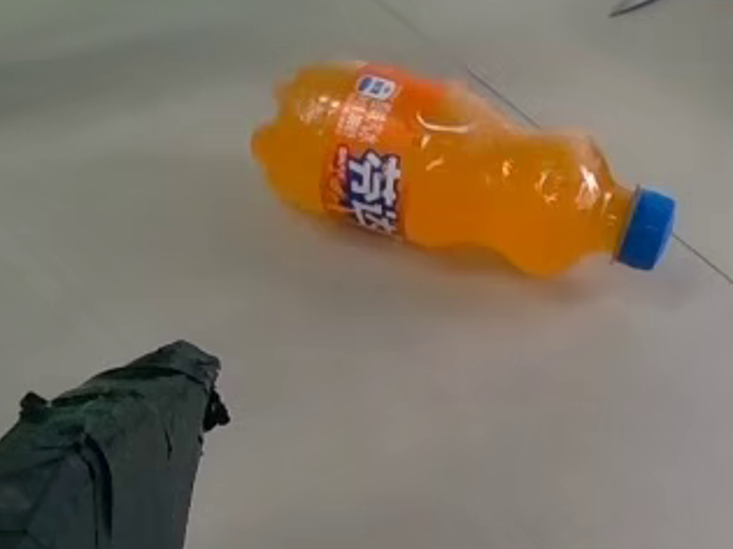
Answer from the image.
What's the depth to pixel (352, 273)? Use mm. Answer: 349 mm, roughly.
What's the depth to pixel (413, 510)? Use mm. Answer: 270 mm, roughly.
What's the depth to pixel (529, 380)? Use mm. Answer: 312 mm, roughly.
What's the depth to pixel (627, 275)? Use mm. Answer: 355 mm, roughly.
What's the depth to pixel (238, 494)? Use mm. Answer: 274 mm, roughly.
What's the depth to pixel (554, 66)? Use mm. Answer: 479 mm, roughly.
